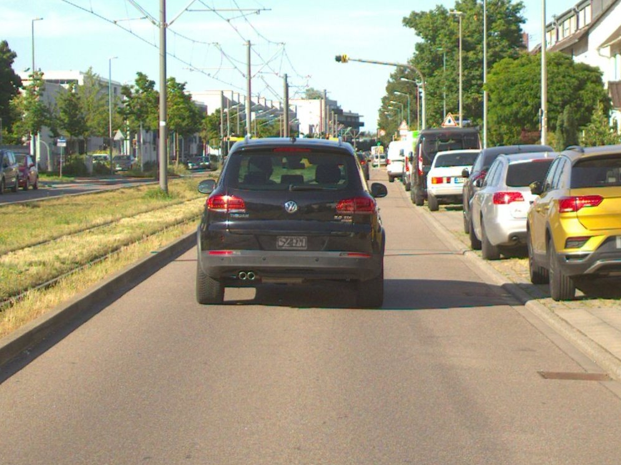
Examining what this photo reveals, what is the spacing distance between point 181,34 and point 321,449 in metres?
55.6

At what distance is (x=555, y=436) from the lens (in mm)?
11779

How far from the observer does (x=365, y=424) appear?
12040 millimetres

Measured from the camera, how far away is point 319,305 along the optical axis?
69.4 feet

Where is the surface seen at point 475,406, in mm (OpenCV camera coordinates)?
(1005, 1052, 13043)

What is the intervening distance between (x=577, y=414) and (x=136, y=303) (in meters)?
8.82

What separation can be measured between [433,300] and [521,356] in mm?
5966

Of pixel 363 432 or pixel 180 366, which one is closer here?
pixel 363 432

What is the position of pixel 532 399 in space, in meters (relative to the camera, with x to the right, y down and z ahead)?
(1.40, 1.05, 13.50)

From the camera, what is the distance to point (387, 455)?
36.1 feet

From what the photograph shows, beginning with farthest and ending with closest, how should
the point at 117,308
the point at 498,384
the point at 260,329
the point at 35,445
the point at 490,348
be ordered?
the point at 117,308
the point at 260,329
the point at 490,348
the point at 498,384
the point at 35,445

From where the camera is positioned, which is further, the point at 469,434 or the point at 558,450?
the point at 469,434

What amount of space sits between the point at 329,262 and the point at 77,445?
9.02m

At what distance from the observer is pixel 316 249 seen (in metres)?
20.1

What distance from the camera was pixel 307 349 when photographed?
54.1 ft

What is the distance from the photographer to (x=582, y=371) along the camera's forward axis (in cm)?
1532

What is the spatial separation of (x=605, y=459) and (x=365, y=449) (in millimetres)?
1241

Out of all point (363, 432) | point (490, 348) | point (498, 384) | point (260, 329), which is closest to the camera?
point (363, 432)

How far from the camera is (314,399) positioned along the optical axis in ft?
43.5

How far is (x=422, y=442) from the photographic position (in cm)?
1147

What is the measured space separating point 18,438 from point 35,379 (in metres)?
2.76

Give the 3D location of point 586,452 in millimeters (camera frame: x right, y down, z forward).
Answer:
(1433, 1138, 11138)

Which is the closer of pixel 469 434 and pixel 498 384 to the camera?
pixel 469 434
